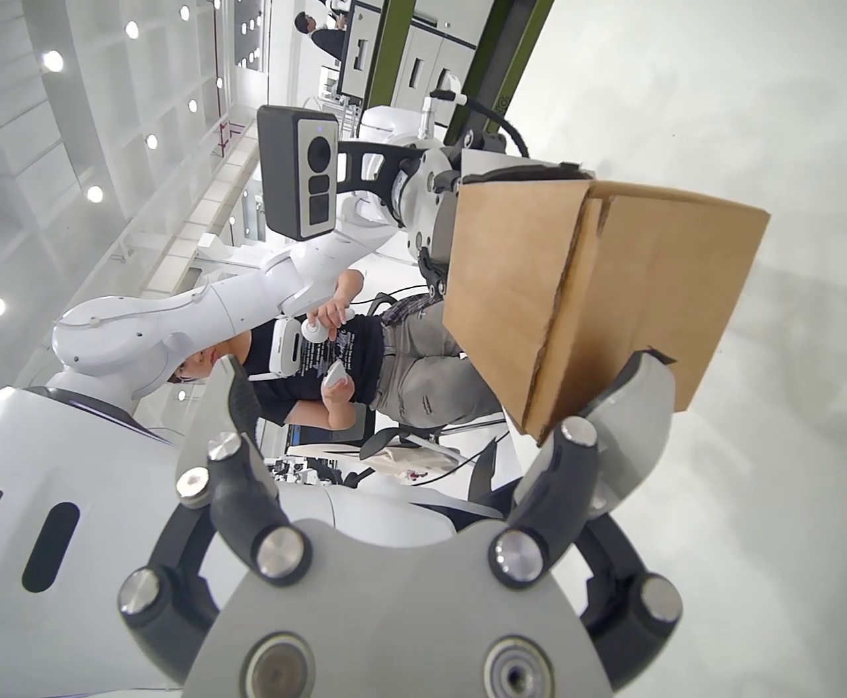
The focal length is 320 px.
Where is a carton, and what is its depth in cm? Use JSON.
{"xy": [596, 284], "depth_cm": 8.5}
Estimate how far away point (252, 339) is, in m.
0.81
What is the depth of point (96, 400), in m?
0.34
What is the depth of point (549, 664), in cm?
4.3
